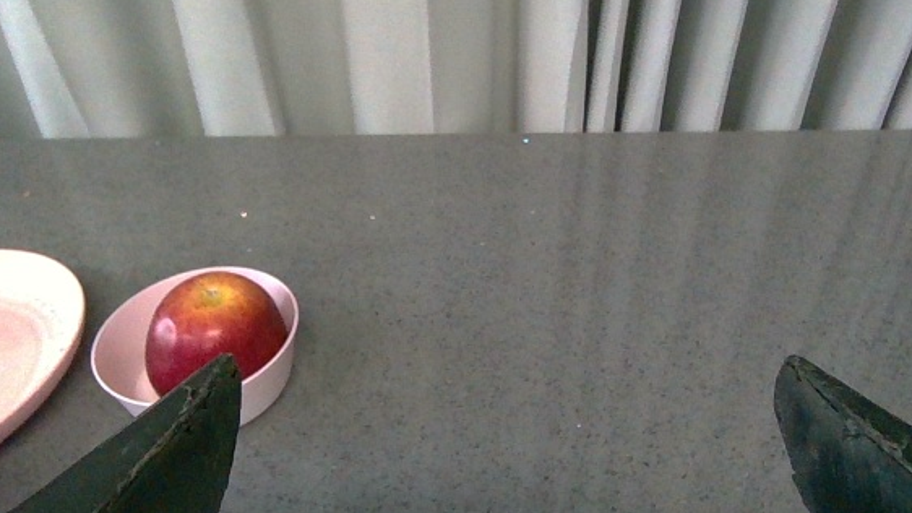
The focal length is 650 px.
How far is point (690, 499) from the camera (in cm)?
34.3
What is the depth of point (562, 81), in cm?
67.8
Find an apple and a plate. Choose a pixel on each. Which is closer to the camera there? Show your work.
Apple: at (218, 314), depth ~ 36.2 cm
Plate: at (8, 306), depth ~ 46.9 cm
Compare the depths: 36.2 < 46.9
Answer: apple
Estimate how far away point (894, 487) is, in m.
0.076
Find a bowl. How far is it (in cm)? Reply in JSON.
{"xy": [117, 354], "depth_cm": 39.4}
